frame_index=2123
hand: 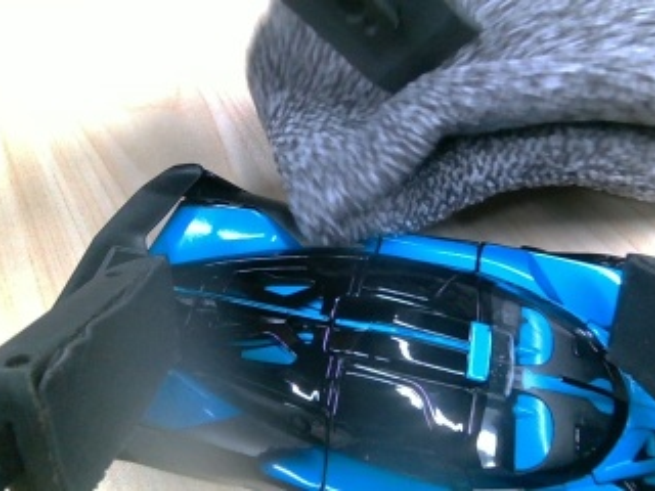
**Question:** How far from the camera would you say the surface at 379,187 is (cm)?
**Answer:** 10.7

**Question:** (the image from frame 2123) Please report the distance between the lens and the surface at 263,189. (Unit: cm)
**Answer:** 15.3

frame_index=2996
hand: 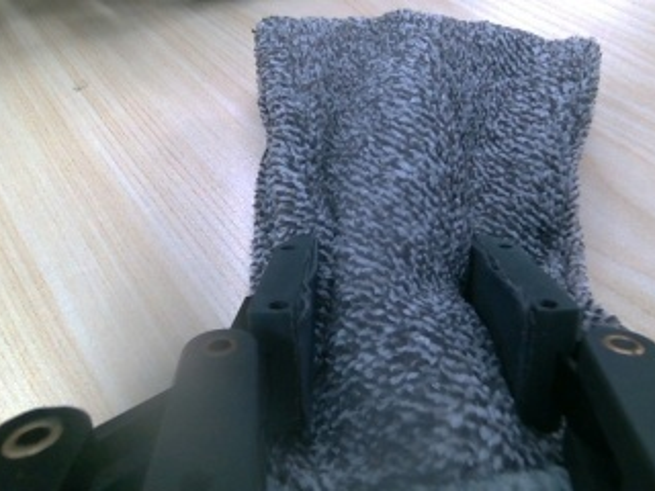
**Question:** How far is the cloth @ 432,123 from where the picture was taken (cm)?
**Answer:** 10.6

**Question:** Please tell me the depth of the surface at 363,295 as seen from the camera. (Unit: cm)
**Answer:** 8.7

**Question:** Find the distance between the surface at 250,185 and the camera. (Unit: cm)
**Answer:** 14.5

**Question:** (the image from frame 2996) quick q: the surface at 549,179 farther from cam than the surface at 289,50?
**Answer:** No

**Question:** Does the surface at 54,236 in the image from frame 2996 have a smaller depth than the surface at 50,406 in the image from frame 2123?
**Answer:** No

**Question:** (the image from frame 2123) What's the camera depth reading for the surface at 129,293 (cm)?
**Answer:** 7.0

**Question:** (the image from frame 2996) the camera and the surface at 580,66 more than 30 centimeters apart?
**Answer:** No

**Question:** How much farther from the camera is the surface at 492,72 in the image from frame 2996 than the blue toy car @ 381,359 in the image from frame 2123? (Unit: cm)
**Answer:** 3.9

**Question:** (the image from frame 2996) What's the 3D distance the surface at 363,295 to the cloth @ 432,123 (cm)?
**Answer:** 4.7

